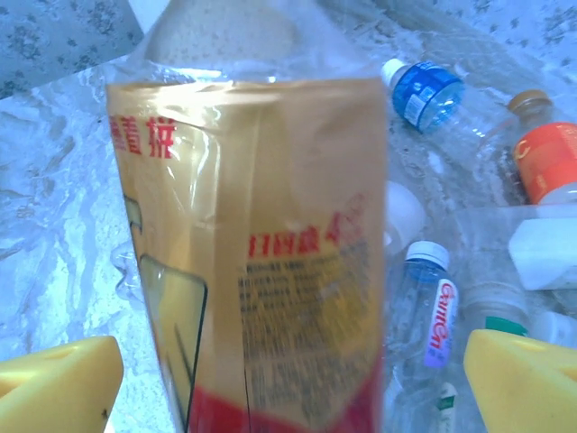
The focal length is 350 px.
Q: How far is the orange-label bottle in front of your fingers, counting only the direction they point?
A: 0.231 metres
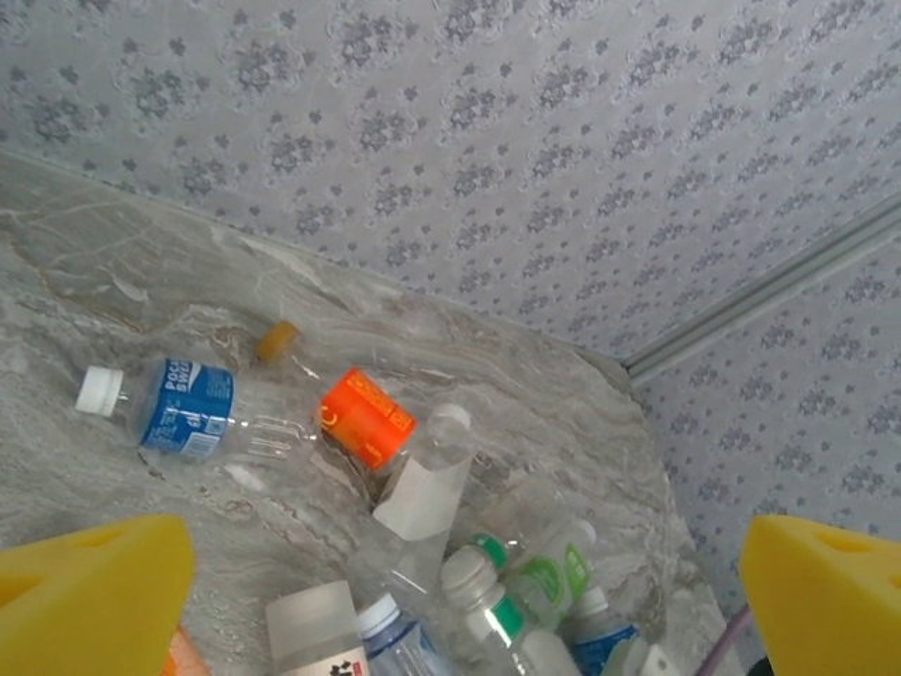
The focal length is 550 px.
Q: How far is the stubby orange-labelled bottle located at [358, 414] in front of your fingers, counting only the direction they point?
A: 0.322 metres
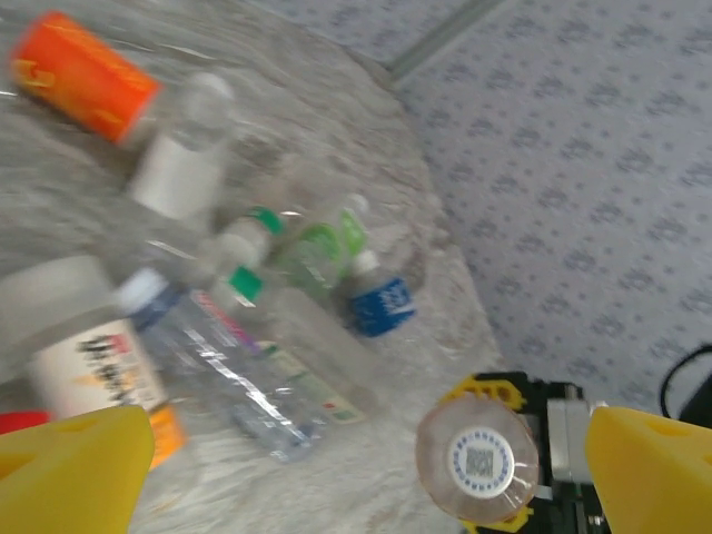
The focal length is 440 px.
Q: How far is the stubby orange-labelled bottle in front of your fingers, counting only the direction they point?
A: 0.246 metres
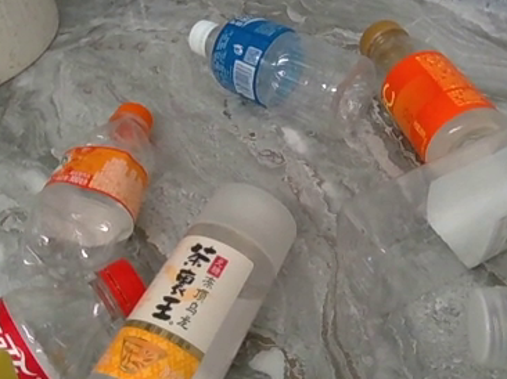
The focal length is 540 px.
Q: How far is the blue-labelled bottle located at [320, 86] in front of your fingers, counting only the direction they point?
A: 0.303 metres
